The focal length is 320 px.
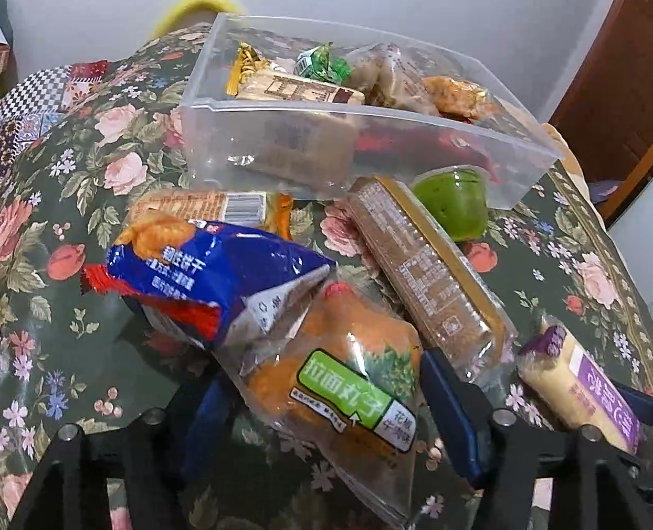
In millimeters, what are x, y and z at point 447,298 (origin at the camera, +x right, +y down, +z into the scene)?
(50, 14, 127)

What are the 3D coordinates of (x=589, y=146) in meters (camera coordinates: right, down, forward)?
(1.587, -0.729, 1.370)

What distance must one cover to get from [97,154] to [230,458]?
8.50 inches

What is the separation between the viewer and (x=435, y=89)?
23.1 centimetres

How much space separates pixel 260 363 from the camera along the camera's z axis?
0.310 ft

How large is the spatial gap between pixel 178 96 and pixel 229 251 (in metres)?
0.218

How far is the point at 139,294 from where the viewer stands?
77mm

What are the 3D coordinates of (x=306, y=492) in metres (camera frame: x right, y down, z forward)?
(-0.008, 0.086, 0.100)

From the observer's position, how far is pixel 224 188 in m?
0.170

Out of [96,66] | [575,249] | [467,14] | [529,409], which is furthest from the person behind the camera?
[467,14]

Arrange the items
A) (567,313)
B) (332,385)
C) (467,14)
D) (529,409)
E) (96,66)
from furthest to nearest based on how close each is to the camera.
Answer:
(467,14)
(96,66)
(567,313)
(529,409)
(332,385)

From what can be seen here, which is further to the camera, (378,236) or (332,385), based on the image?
(378,236)

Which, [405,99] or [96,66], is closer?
[405,99]

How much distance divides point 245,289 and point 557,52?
2248 mm

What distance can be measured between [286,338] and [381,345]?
2.9cm

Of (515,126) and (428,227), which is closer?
(428,227)

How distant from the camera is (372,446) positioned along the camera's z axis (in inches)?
3.24

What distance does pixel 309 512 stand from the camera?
0.095 meters

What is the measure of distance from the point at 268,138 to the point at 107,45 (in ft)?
4.438

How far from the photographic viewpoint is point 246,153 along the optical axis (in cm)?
15.0

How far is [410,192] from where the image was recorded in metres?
0.169

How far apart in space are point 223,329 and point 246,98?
5.07 inches

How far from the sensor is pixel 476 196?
17.3 centimetres
